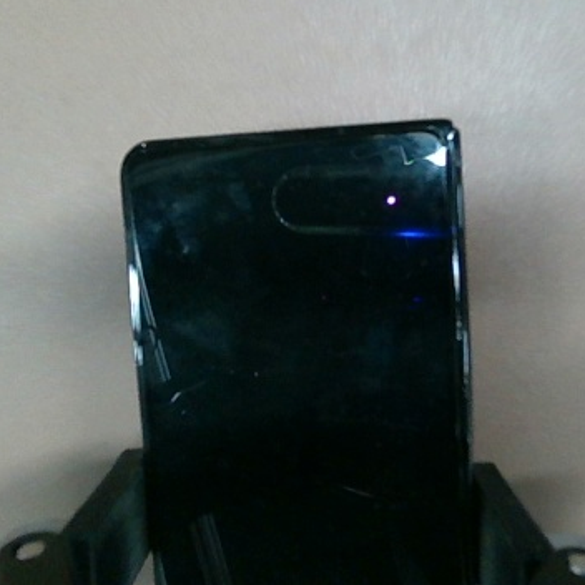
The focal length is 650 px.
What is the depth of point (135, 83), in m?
0.157
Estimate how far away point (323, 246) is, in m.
0.129
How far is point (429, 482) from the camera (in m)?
0.131
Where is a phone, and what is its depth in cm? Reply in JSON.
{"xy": [298, 288], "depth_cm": 13.0}
